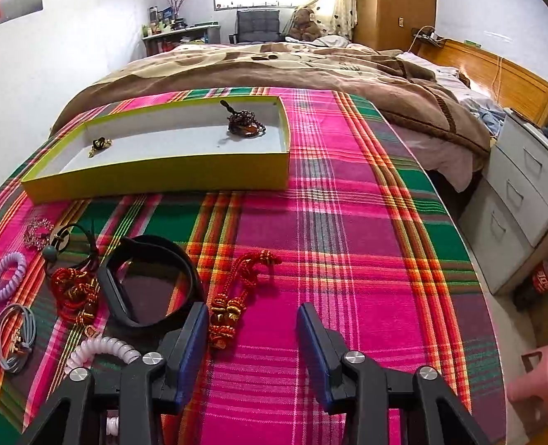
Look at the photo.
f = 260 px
which one closer to camera, the yellow-green tray at x=153, y=183 or the spot at x=437, y=113? Use a full sentence. Answer: Looking at the yellow-green tray at x=153, y=183 and the spot at x=437, y=113, what sits nearer the lens is the yellow-green tray at x=153, y=183.
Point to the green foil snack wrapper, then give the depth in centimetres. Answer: I can't answer that: there isn't a green foil snack wrapper in the photo.
Of the spot at x=119, y=164 and the spot at x=258, y=131, which sits deeper in the scene? Use a full sentence. Answer: Of the spot at x=119, y=164 and the spot at x=258, y=131, the more remote from the camera is the spot at x=258, y=131.
Determine whether the brown blanket at x=273, y=68 is located at a distance greater than 40 cm from the camera. Answer: yep
Work out whether the spot at x=149, y=391 or the red-gold tassel at x=240, y=295 is the more distant one. Use a full sentence. Answer: Between the red-gold tassel at x=240, y=295 and the spot at x=149, y=391, the one that lies farther from the camera is the red-gold tassel at x=240, y=295.
